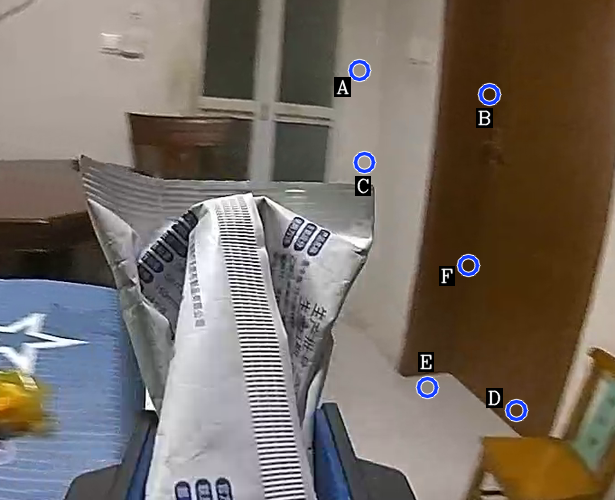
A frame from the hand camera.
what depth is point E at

roughly 2.01 m

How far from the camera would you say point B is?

roughly 1.89 m

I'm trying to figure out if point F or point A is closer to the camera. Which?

point F

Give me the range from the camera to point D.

roughly 1.73 m

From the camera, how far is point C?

roughly 2.45 m

